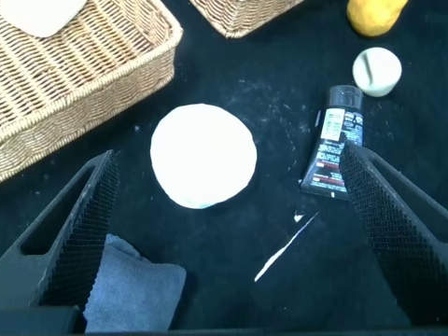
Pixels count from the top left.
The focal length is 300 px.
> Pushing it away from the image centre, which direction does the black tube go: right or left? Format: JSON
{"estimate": "right"}
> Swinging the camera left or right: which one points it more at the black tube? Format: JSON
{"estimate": "right"}
